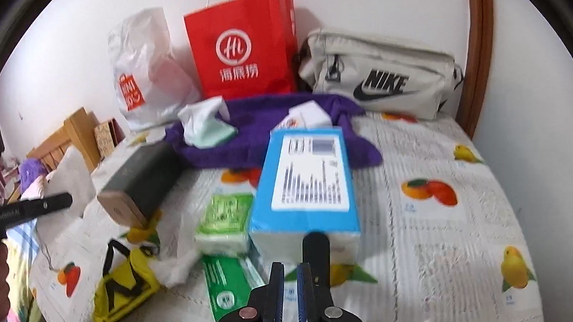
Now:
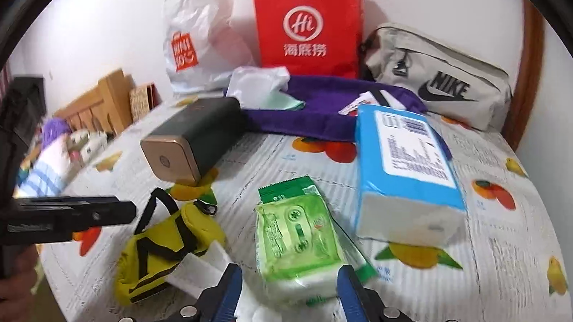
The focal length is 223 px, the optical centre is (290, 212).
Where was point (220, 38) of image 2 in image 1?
[161, 74]
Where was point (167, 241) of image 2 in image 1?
[125, 280]
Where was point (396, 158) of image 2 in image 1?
[287, 191]
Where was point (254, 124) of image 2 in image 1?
[189, 163]
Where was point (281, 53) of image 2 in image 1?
[218, 79]
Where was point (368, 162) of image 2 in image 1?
[260, 199]
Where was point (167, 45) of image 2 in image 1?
[117, 86]
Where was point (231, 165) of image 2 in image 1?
[171, 205]
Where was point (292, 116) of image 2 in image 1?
[217, 152]
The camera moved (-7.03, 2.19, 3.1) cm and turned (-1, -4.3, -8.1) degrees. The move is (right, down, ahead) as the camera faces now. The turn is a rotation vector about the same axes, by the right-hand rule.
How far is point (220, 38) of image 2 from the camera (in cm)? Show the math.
In image 1: (161, 74)
Lens distortion: too large to triangulate
Depth ≈ 36.6 cm
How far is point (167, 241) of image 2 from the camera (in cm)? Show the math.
In image 1: (125, 280)
Lens distortion: too large to triangulate
Depth ≈ 17.3 cm
